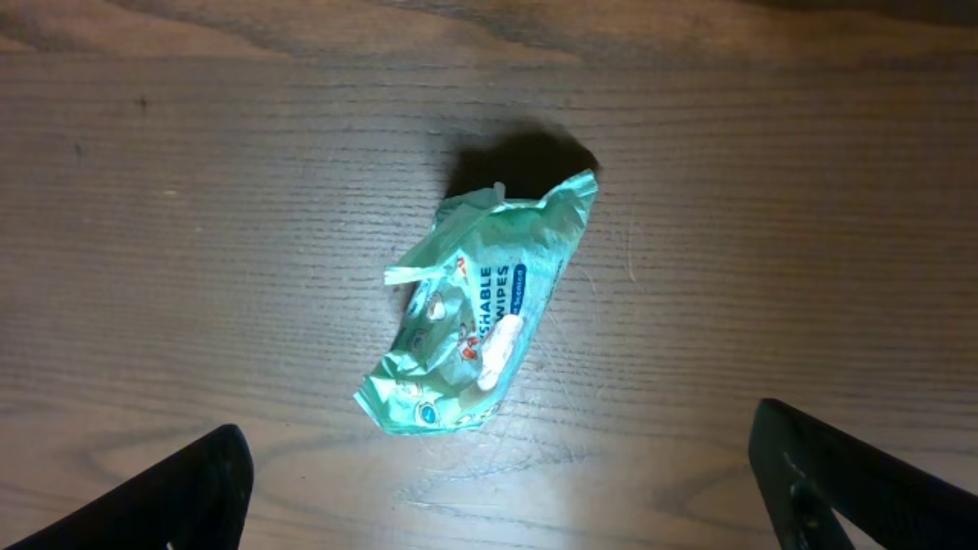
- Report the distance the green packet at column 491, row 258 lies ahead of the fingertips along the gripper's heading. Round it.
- Estimated 7 cm.
